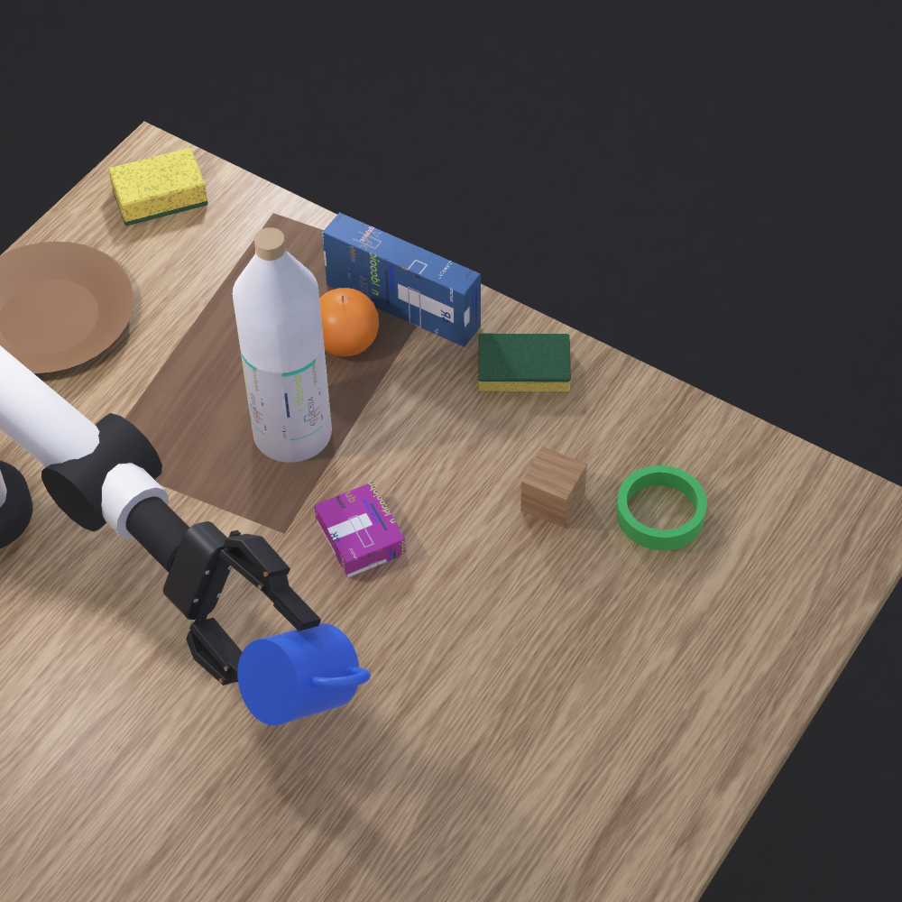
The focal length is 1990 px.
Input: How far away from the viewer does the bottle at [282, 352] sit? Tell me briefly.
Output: Estimated at 2.04 m.
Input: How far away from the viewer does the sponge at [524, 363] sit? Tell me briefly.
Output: Estimated at 2.24 m.
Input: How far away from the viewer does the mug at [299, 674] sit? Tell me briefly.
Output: Estimated at 1.78 m.
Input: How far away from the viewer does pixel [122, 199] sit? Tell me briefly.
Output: Estimated at 2.38 m.
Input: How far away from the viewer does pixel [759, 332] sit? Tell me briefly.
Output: Estimated at 3.23 m.
